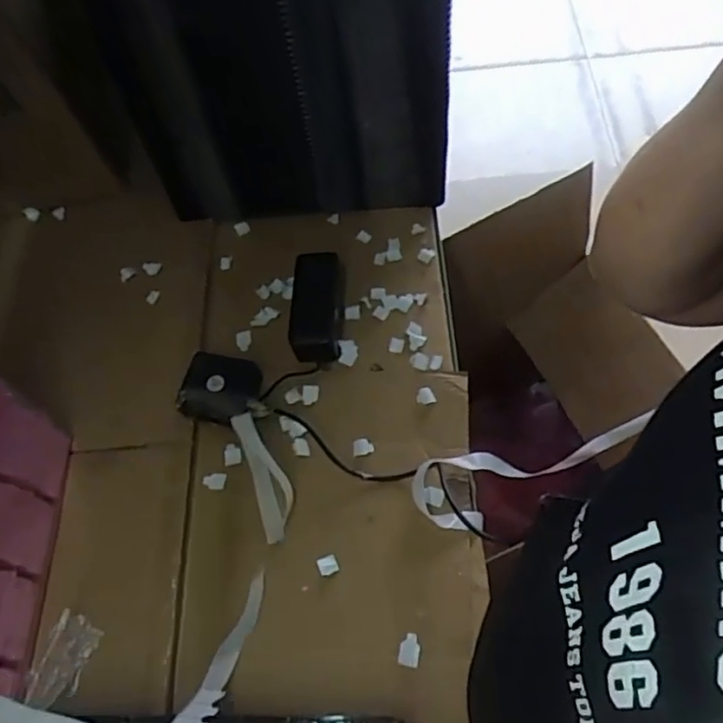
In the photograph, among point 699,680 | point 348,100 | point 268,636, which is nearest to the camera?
point 699,680

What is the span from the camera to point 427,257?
800 mm

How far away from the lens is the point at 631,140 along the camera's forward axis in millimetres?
1700

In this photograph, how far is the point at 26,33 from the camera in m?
0.67

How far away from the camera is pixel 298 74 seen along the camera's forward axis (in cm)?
75.9

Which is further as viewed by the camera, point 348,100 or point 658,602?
point 348,100

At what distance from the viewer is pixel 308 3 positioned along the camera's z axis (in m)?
0.67

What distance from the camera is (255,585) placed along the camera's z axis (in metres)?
0.62

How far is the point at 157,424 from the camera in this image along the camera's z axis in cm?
71.7

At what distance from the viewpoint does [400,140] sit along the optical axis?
0.88 m

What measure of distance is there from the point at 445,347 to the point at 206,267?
33.7 cm

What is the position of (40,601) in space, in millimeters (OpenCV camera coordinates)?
(-323, 241, 634)

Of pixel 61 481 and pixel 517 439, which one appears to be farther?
pixel 517 439

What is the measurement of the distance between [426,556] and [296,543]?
0.431 ft

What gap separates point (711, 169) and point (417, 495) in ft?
1.61

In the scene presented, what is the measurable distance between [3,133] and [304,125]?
37.1 cm

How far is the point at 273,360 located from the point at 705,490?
0.58m

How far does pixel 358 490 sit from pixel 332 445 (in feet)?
0.20

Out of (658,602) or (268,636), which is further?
(268,636)

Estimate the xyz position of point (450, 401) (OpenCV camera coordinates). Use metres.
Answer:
(0.098, 0.045, 0.695)

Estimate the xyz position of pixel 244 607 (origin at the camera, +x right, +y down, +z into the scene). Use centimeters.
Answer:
(-11.4, 23.9, 61.2)

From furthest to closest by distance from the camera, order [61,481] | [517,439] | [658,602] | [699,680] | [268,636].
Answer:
1. [517,439]
2. [61,481]
3. [268,636]
4. [658,602]
5. [699,680]

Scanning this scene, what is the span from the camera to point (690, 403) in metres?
0.25
